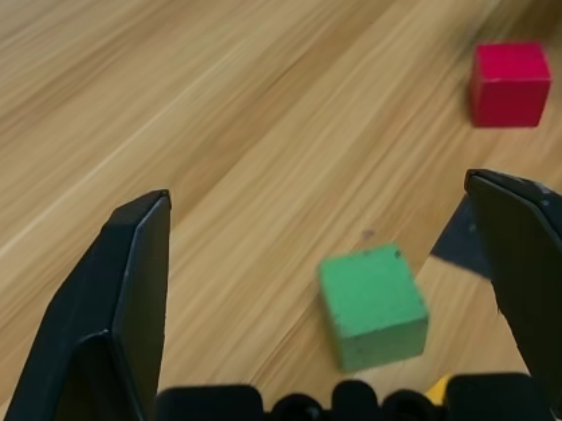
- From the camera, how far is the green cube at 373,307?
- about 0.236m
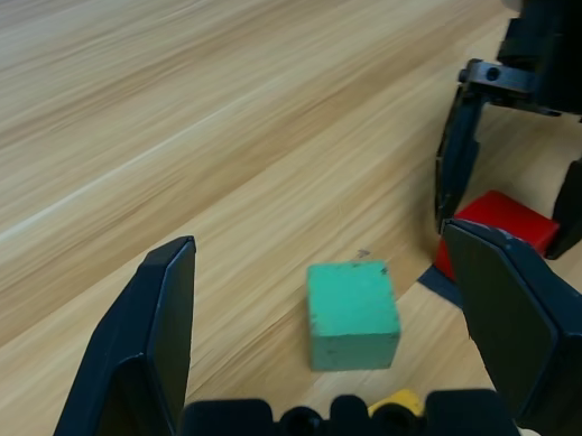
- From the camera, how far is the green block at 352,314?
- about 0.207m
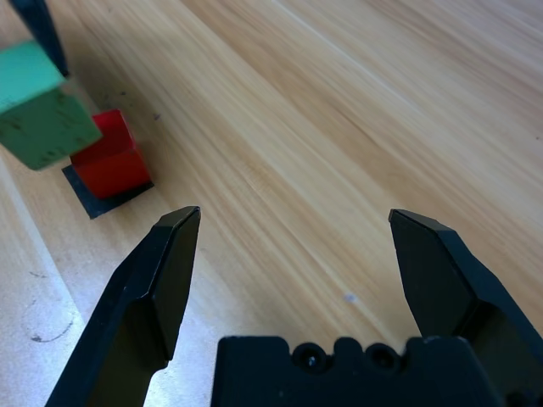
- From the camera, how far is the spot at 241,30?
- about 0.339m
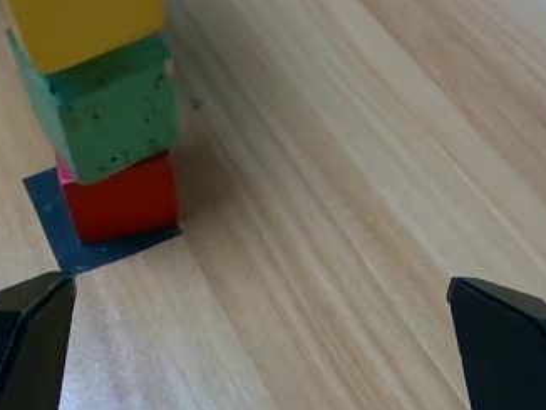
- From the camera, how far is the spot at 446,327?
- about 0.237m
